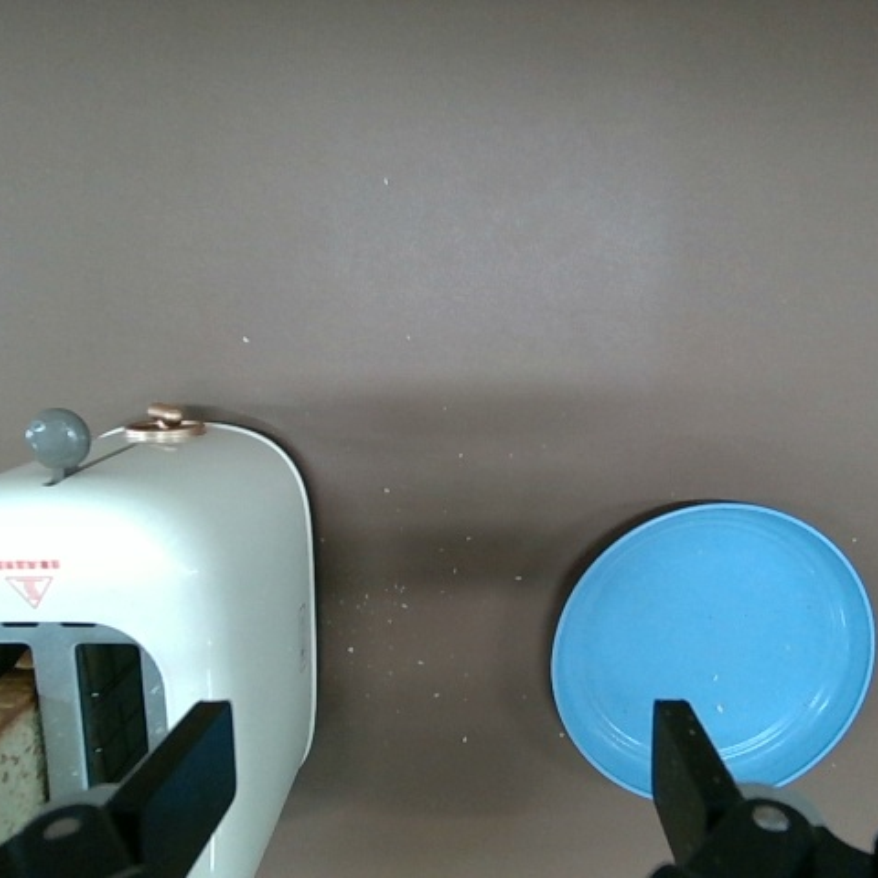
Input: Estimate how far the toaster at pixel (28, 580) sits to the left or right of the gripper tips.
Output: From here, 161 millimeters to the left.
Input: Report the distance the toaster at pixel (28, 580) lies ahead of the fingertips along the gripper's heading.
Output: About 97 millimeters.
